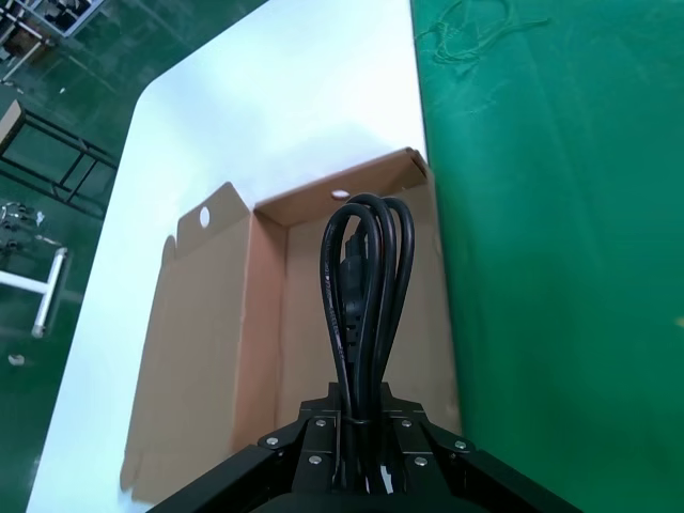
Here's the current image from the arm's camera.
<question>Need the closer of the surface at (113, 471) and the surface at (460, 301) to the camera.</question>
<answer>the surface at (460, 301)</answer>
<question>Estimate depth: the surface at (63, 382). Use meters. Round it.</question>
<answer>0.55 metres</answer>
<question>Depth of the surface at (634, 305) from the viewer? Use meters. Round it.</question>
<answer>0.26 metres</answer>
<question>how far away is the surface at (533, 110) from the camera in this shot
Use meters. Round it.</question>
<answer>0.35 metres</answer>
